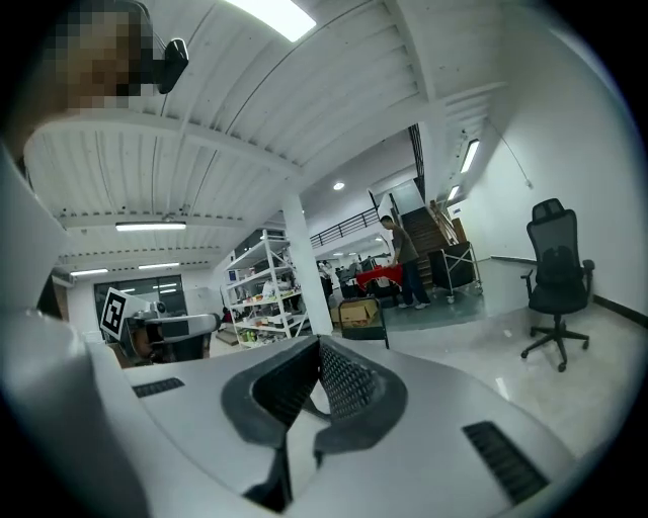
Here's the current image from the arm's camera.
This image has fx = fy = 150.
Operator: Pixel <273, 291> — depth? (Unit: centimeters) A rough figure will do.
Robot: roughly 213 centimeters
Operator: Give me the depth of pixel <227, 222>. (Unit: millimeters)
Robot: roughly 3004 millimeters
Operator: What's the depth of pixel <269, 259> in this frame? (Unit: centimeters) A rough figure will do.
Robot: roughly 204 centimeters
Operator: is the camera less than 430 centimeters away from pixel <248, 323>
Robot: yes
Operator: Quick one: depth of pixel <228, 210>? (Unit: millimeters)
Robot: roughly 2750 millimeters
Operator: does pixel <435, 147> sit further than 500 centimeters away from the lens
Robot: no
